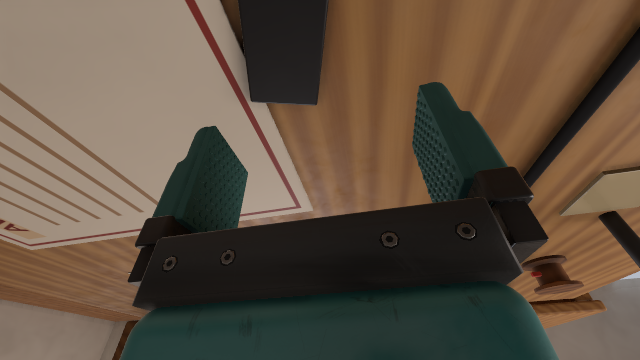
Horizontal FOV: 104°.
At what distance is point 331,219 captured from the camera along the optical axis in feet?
0.225

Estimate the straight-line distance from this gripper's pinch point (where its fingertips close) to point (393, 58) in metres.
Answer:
0.160

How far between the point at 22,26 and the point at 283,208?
1.121 ft

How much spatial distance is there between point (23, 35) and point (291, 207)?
345 millimetres

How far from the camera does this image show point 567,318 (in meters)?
1.339

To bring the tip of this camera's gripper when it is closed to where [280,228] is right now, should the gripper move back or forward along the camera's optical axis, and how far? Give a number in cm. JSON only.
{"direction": "back", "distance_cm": 5.9}

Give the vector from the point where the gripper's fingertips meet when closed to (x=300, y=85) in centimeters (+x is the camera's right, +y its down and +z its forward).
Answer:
(-1.9, -7.1, 11.8)

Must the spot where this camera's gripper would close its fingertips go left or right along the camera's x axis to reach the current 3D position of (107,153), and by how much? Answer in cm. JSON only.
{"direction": "left", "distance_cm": 27.1}

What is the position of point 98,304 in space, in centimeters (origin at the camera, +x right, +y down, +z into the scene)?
(-81.2, 45.7, 91.8)

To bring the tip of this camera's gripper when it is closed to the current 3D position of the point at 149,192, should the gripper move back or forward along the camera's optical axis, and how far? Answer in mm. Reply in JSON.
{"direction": "forward", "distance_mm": 259}

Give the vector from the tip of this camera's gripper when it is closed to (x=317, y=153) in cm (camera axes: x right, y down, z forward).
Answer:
(-0.3, -1.3, 20.7)

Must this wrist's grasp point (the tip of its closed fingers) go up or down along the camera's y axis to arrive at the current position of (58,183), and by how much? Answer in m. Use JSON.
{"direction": "down", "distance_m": 0.028}

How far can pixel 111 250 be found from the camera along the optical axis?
0.557m

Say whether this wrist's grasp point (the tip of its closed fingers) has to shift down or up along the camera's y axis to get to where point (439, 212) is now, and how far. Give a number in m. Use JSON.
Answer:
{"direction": "down", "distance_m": 0.031}

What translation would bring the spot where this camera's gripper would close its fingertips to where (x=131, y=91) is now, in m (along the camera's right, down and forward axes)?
(-0.191, -0.067, 0.124)

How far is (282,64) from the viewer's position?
0.754ft

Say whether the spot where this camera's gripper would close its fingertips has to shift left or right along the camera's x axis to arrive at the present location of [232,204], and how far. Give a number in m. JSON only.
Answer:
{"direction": "left", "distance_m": 0.044}

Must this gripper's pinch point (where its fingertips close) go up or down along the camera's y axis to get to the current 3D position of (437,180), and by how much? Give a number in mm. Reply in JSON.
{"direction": "down", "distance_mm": 23}

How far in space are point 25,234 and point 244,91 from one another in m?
0.570

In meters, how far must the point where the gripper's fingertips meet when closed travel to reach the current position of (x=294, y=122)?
0.174
